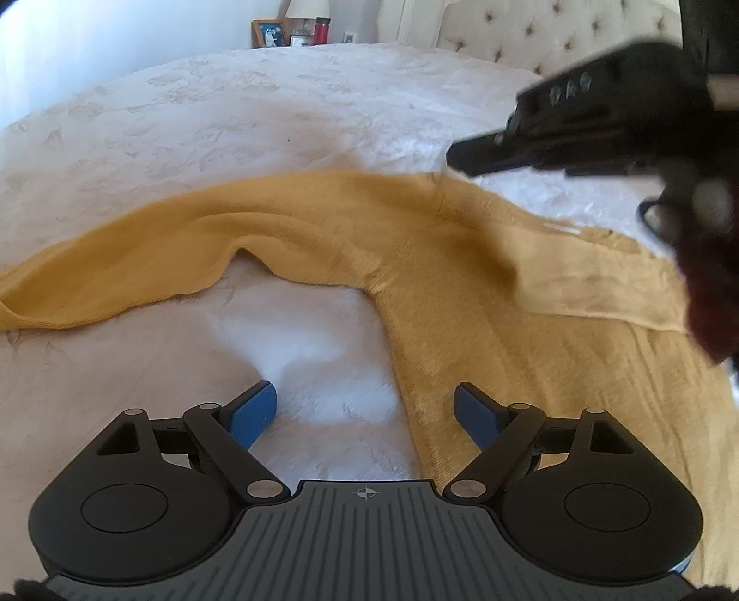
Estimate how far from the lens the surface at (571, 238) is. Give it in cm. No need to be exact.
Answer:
Somewhere near 30 cm.
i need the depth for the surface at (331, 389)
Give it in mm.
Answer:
153 mm or so.
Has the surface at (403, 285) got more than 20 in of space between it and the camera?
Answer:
No
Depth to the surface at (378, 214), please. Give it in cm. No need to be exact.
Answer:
Roughly 25 cm from the viewpoint.
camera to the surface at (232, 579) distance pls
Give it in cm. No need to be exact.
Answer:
That's 4 cm.
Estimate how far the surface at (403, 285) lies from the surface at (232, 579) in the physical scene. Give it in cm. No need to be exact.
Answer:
Approximately 18 cm.
